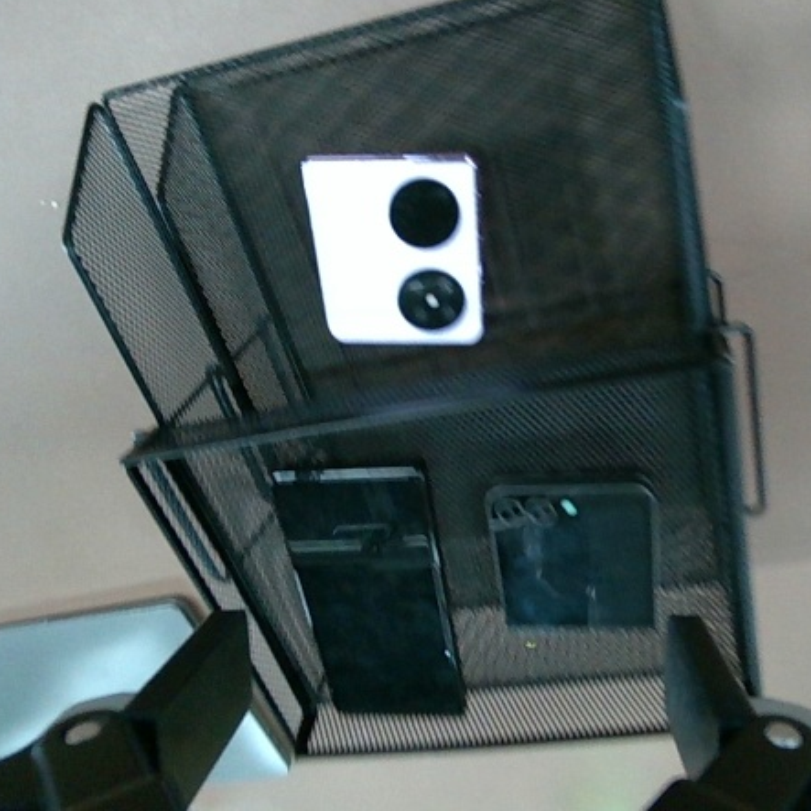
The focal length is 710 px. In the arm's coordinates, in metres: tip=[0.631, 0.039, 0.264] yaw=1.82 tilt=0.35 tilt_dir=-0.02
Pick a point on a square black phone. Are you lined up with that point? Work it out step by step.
Square black phone: at (357, 526)
Spot straight below the gripper: (507, 408)
Gap right in the image ≈ -0.071 m
Gap up in the image ≈ -0.077 m
Image right, in the arm's axes = (cos(yaw), sin(yaw)) = (cos(1.82), sin(1.82)) = (-0.247, 0.969)
Image up, in the arm's axes = (-sin(yaw), cos(yaw)) = (-0.969, -0.247)
Move = gap right × image right + gap up × image up = -0.071 × (-0.247, 0.969) + (-0.077) × (-0.969, -0.247) = (0.092, -0.050) m
New position = tip + move = (0.631, 0.039) + (0.092, -0.050) = (0.723, -0.011) m
Distance to move = √(0.092² + (-0.050)²) = 0.105 m
Lined up (within 0.02 m)? 0.105 ≥ 0.02, so no
